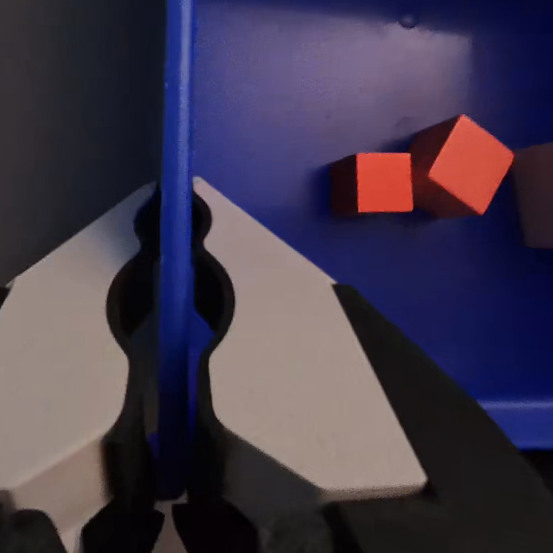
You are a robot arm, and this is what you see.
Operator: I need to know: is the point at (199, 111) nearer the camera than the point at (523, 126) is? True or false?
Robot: true
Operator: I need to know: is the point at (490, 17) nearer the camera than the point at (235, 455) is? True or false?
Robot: false
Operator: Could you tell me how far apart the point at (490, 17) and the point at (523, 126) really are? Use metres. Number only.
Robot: 0.045
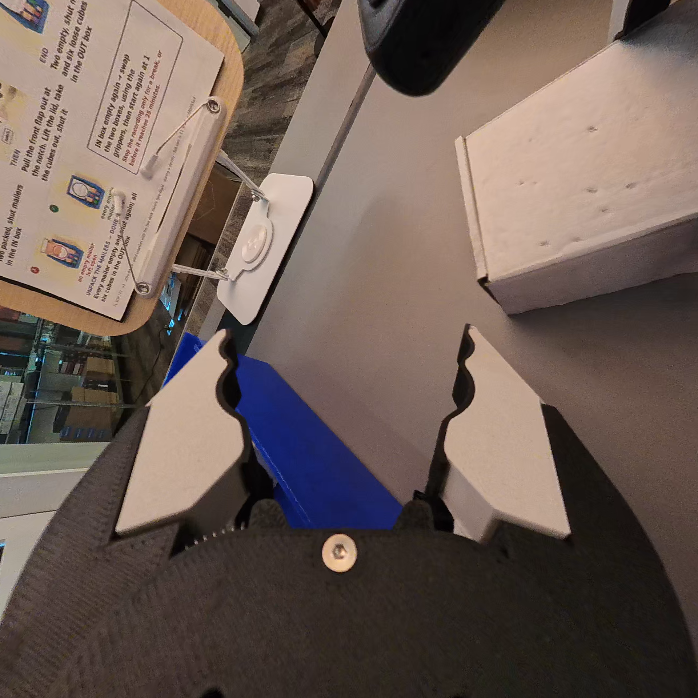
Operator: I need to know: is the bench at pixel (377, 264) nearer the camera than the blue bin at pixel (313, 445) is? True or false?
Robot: false
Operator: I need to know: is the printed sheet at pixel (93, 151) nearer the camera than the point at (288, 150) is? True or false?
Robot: true
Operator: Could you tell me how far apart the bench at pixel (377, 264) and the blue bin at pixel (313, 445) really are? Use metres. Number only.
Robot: 0.178
